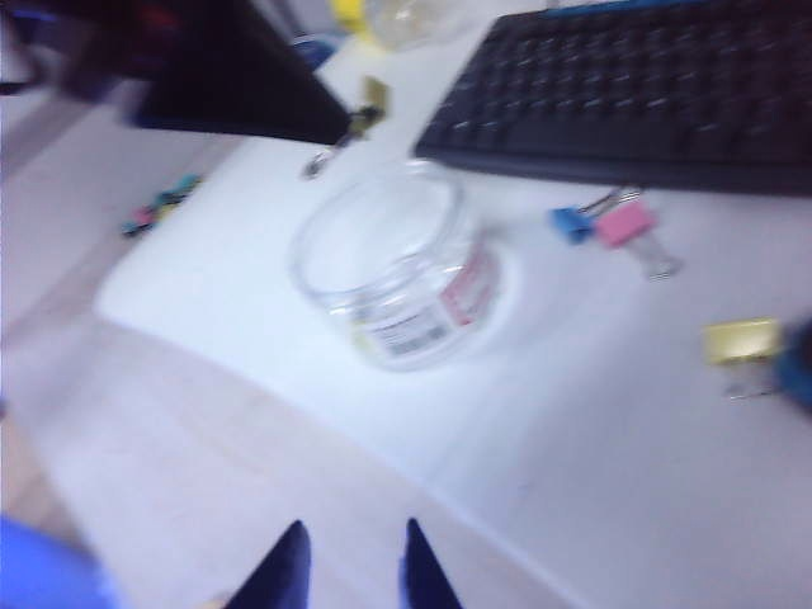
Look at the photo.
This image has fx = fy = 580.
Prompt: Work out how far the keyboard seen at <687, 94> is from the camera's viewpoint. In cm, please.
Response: 31.2 cm or so.

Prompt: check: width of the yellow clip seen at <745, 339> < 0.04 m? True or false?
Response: true

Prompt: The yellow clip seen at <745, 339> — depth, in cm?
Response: Depth: 23.5 cm.

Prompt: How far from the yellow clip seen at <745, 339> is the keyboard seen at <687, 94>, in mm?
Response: Looks like 149 mm.

